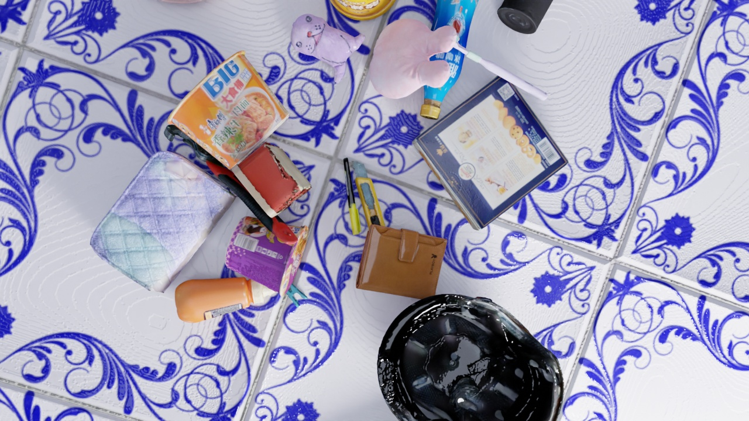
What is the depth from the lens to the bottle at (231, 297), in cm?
83.2
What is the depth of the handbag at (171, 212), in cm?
80.9
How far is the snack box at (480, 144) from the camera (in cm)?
85.6
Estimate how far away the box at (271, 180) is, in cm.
77.2
